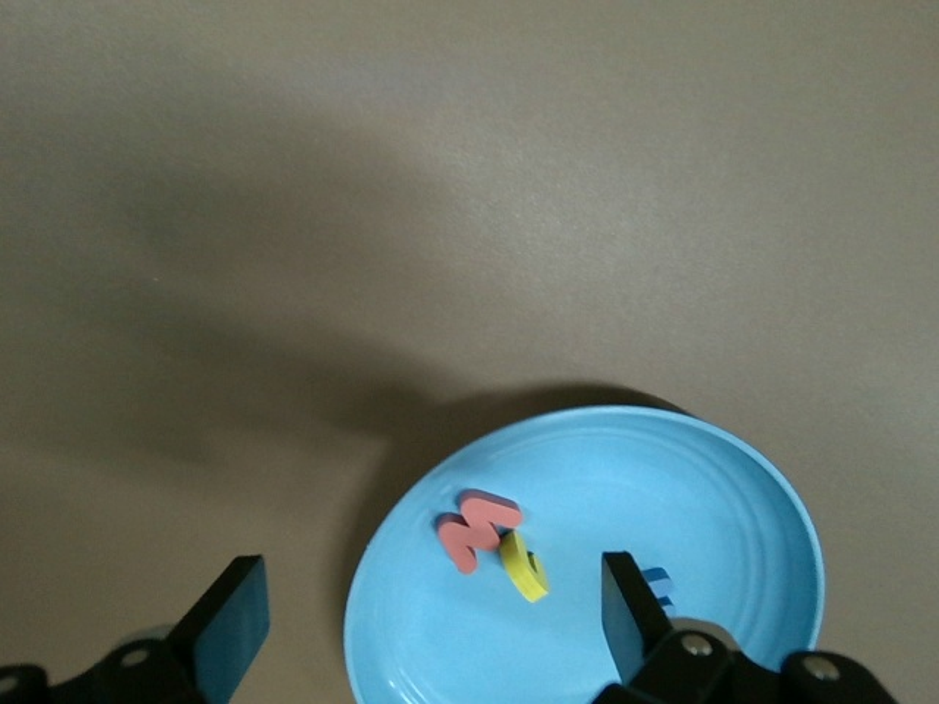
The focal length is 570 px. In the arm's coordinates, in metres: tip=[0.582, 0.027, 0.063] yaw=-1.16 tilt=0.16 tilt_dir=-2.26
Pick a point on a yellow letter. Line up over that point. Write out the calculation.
Yellow letter: at (521, 566)
Where the gripper would land: (433, 483)
Offset right in the image: about 0.033 m
Offset up in the image: about -0.035 m
Image right, in the arm's axes = (cos(yaw), sin(yaw)) = (cos(-1.16), sin(-1.16)) = (0.399, -0.917)
Image up, in the arm's axes = (-sin(yaw), cos(yaw)) = (0.917, 0.399)
Move = offset right * image right + offset up * image up = 0.033 * (0.399, -0.917) + (-0.035) * (0.917, 0.399) = (-0.019, -0.044) m
Goal = tip + move = (0.582, 0.027) + (-0.019, -0.044) = (0.563, -0.017) m
Length of the move = sqrt((-0.019)^2 + (-0.044)^2) = 0.048 m
Already lined up (within 0.02 m)? 0.048 >= 0.02, so no
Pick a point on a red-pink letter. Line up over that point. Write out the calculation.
Red-pink letter: at (477, 530)
Where the gripper would land: (433, 483)
Offset right in the image: about 0.017 m
Offset up in the image: about -0.026 m
Image right, in the arm's axes = (cos(yaw), sin(yaw)) = (cos(-1.16), sin(-1.16)) = (0.399, -0.917)
Image up, in the arm's axes = (-sin(yaw), cos(yaw)) = (0.917, 0.399)
Move = offset right * image right + offset up * image up = 0.017 * (0.399, -0.917) + (-0.026) * (0.917, 0.399) = (-0.017, -0.026) m
Goal = tip + move = (0.582, 0.027) + (-0.017, -0.026) = (0.565, 0.001) m
Length of the move = sqrt((-0.017)^2 + (-0.026)^2) = 0.031 m
Already lined up (within 0.02 m)? 0.031 >= 0.02, so no
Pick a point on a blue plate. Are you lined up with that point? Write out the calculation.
Blue plate: at (704, 500)
Where the gripper would land: (433, 483)
Offset right in the image: about 0.113 m
Offset up in the image: about -0.021 m
Image right, in the arm's axes = (cos(yaw), sin(yaw)) = (cos(-1.16), sin(-1.16)) = (0.399, -0.917)
Image up, in the arm's axes = (-sin(yaw), cos(yaw)) = (0.917, 0.399)
Move = offset right * image right + offset up * image up = 0.113 * (0.399, -0.917) + (-0.021) * (0.917, 0.399) = (0.026, -0.112) m
Goal = tip + move = (0.582, 0.027) + (0.026, -0.112) = (0.608, -0.085) m
Length of the move = sqrt(0.026^2 + (-0.112)^2) = 0.115 m
Lined up (within 0.02 m)? 0.115 >= 0.02, so no
